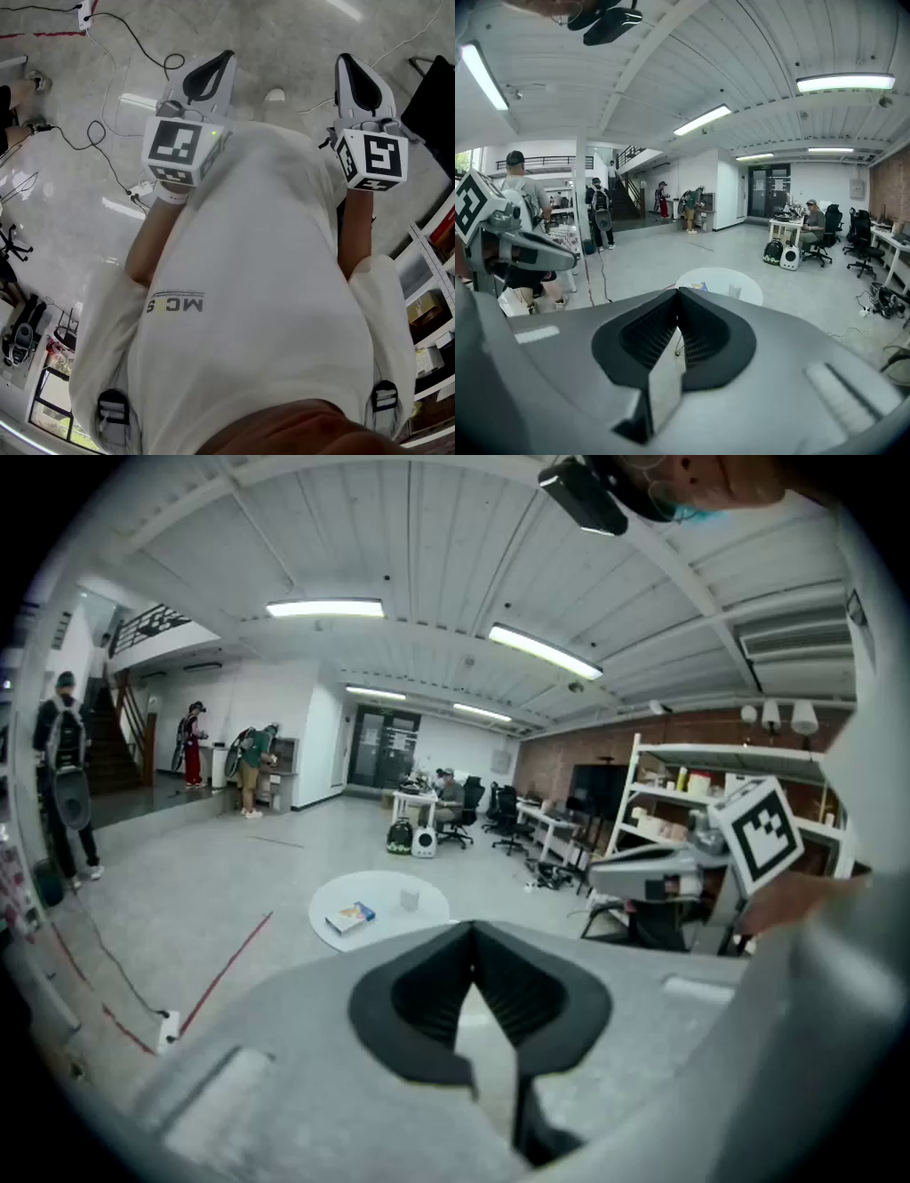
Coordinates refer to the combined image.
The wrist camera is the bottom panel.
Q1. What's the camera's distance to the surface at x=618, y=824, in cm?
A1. 188.1 cm

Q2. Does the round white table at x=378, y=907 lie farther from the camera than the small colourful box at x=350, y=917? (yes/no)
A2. yes

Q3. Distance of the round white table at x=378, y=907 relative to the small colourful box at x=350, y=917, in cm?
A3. 13.0 cm

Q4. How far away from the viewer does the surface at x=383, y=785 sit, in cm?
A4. 542.4 cm

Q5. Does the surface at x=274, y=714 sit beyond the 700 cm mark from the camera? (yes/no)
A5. no

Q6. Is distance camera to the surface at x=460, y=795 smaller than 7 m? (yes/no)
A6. yes

